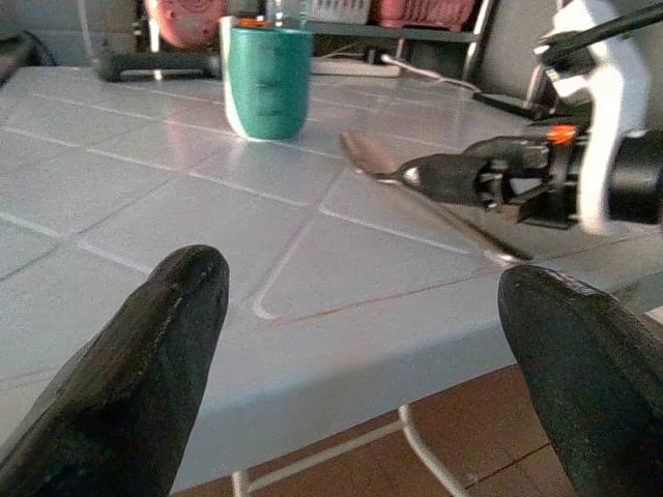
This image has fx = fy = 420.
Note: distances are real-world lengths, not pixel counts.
Please give distance of the spot at pixel (259,381) from the spot at pixel (575,214).

18.2 cm

Which sits further from the lens, the spot at pixel (149,137) or the spot at pixel (627,212)?

The spot at pixel (149,137)

Estimate how far from the lens the spot at pixel (575,214) is.

22.2 cm

